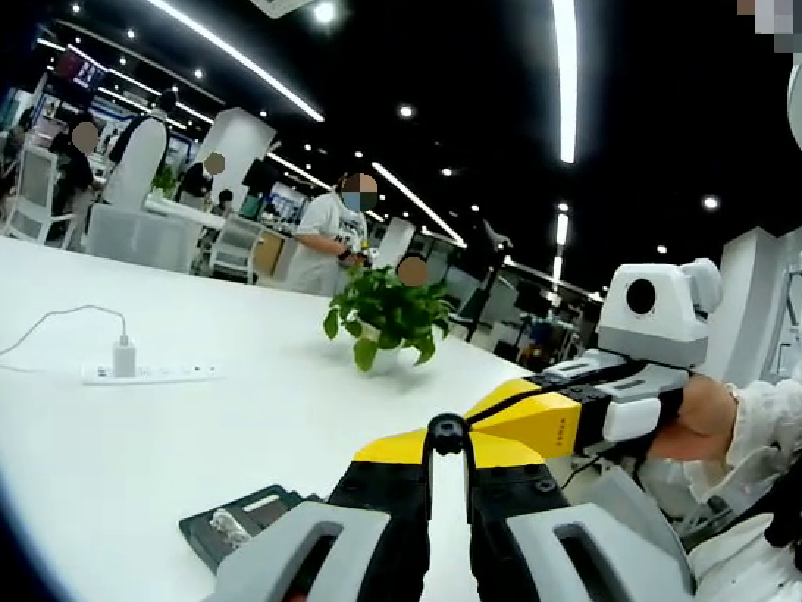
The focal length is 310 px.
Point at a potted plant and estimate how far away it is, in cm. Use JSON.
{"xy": [391, 317], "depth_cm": 77.7}
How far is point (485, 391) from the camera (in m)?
1.099
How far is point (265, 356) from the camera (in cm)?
61.3
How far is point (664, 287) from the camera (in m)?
0.158
